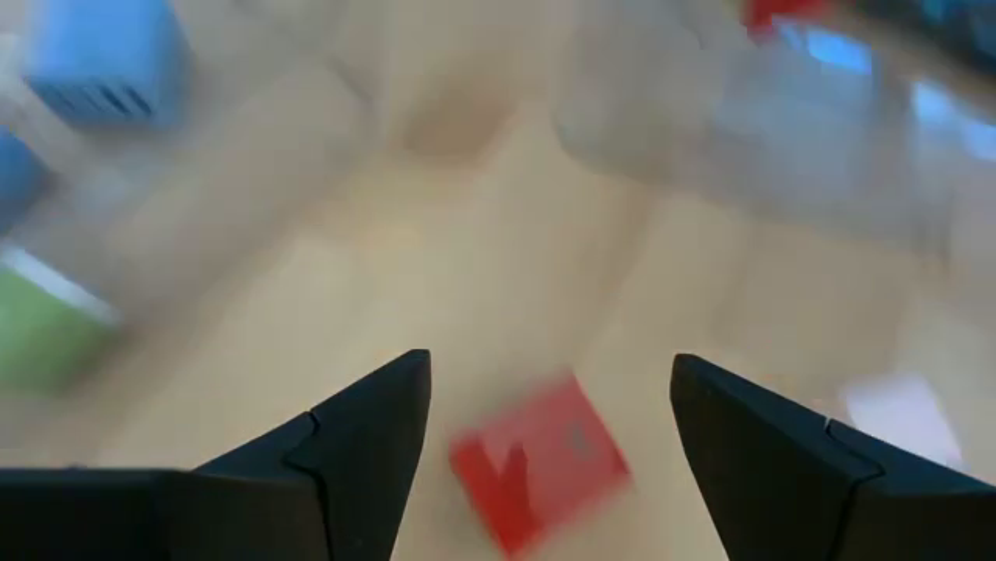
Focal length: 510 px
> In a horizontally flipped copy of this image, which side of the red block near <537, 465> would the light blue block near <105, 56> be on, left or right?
right
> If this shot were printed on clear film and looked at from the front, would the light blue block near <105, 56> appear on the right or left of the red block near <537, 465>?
left
